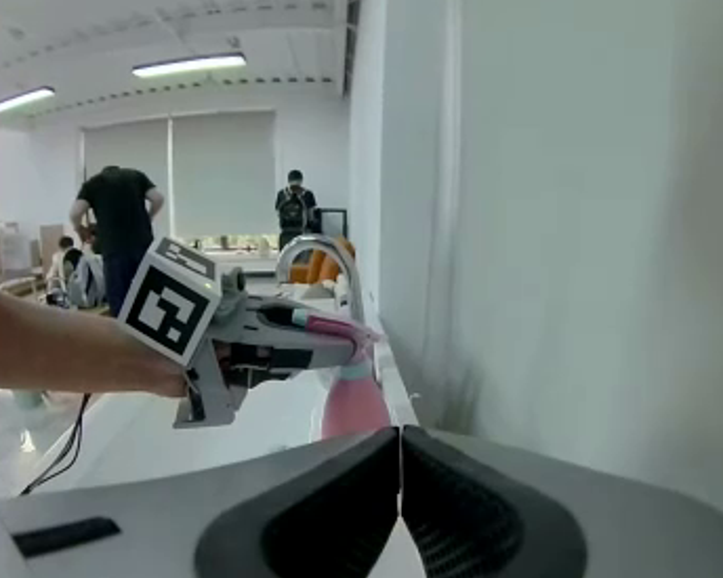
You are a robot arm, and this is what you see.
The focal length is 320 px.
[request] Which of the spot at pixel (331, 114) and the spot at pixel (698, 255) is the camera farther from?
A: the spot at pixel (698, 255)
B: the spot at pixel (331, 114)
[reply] B
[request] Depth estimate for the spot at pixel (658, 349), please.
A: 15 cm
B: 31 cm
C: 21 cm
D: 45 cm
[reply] C
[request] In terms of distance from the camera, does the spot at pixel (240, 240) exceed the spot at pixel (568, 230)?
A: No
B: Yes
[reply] B
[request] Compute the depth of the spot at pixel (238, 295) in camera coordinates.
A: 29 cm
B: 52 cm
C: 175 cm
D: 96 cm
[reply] A
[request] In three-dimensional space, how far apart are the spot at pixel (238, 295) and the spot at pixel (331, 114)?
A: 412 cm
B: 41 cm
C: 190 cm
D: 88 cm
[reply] A
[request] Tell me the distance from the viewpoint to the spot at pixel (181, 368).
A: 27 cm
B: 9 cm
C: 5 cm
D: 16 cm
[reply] A
